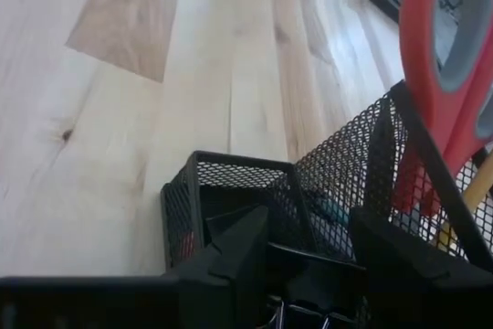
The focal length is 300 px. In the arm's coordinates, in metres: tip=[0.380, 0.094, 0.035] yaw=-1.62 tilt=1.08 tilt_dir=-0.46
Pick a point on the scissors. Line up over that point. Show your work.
Scissors: pixel (466, 94)
Where the gripper would land: (235, 253)
Error right in the image: about 0.034 m
Error up in the image: about 0.041 m
Image right, in the arm's axes = (cos(yaw), sin(yaw)) = (cos(-1.62), sin(-1.62)) = (-0.049, -0.999)
Image up, in the arm's axes = (-sin(yaw), cos(yaw)) = (0.999, -0.049)
Move = error right * image right + error up * image up = 0.034 * (-0.049, -0.999) + 0.041 * (0.999, -0.049) = (0.039, -0.036) m
New position = tip + move = (0.380, 0.094) + (0.039, -0.036) = (0.419, 0.058) m
Distance to move = sqrt(0.039^2 + (-0.036)^2) = 0.053 m
Lined up before moving (within 0.02 m)? 0.053 >= 0.02, so no
